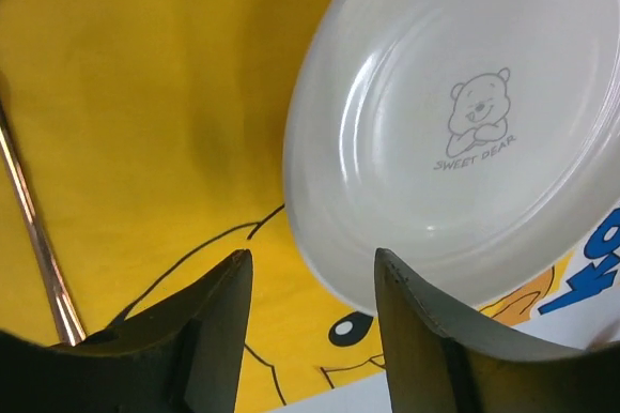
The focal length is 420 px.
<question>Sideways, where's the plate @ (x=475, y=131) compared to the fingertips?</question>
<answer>7.4 centimeters right.</answer>
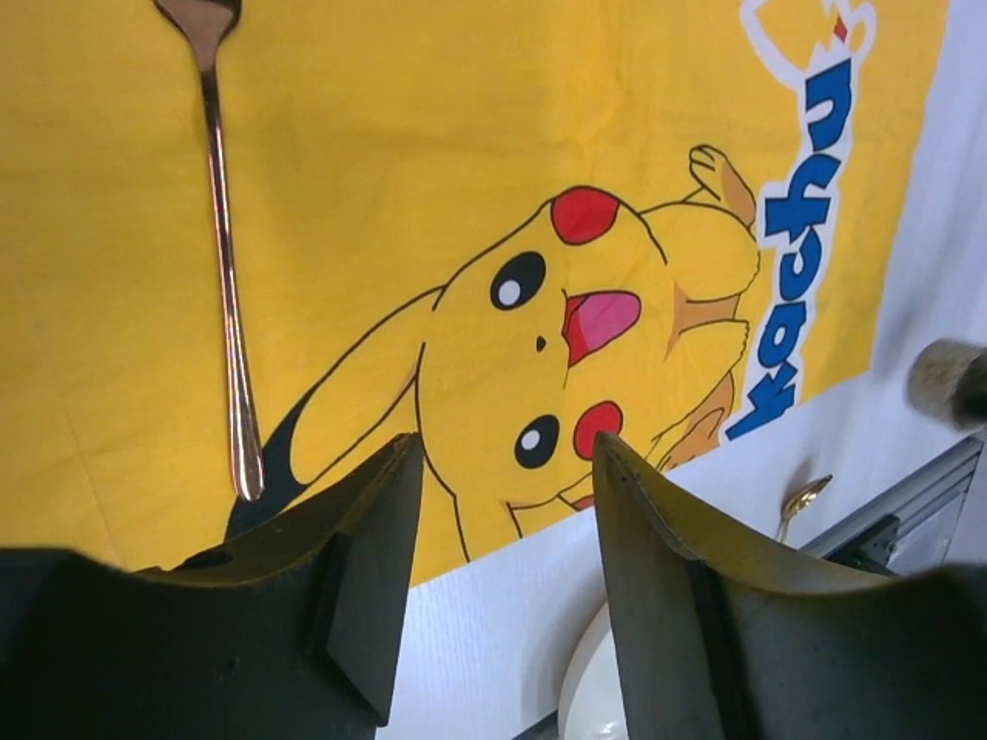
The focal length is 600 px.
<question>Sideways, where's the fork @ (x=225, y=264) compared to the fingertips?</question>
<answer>9.2 centimeters left.</answer>
